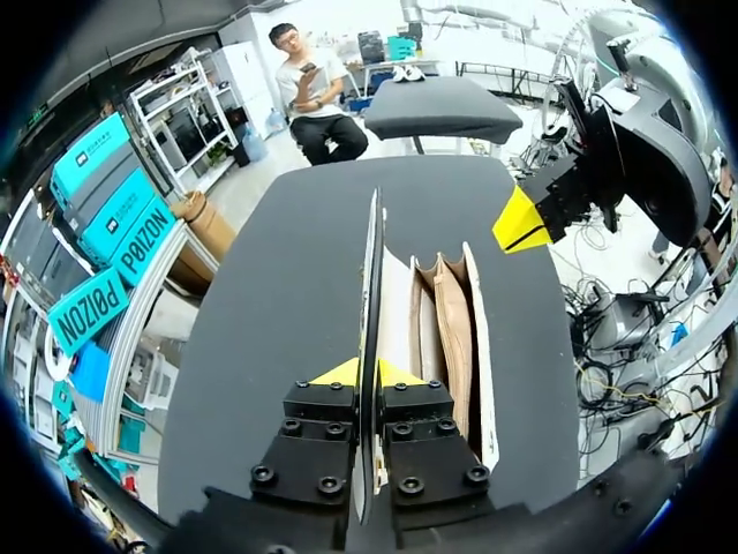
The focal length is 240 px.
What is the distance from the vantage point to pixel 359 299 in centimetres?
38.2

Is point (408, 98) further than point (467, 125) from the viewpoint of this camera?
Yes

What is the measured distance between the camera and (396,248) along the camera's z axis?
0.429 m

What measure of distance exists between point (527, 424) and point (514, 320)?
0.154m

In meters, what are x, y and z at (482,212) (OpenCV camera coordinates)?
(0.230, -0.124, 0.445)

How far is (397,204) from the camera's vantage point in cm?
50.2

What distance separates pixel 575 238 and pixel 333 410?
6.165 feet

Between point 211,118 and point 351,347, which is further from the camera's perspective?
point 211,118

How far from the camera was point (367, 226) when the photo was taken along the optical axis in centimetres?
47.8

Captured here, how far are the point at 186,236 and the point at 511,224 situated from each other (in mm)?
1082

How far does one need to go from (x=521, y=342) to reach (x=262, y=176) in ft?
10.073

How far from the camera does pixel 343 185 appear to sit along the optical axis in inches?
23.21

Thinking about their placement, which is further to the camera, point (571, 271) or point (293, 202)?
point (571, 271)

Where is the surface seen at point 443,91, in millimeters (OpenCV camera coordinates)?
(438, -1068, 1086)

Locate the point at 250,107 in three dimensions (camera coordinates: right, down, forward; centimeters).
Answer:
(-193.1, -273.1, 297.5)

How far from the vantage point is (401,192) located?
525 mm

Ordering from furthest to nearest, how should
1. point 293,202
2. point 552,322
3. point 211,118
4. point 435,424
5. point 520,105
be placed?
point 520,105
point 211,118
point 293,202
point 552,322
point 435,424

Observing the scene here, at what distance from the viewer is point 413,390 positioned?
8.4 cm

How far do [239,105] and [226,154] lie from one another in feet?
2.752

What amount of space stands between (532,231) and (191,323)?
1.486 m

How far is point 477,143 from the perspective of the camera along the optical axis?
191.9 centimetres

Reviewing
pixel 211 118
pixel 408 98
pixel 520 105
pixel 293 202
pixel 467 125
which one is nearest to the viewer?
pixel 293 202

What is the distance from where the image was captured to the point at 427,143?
2020 millimetres
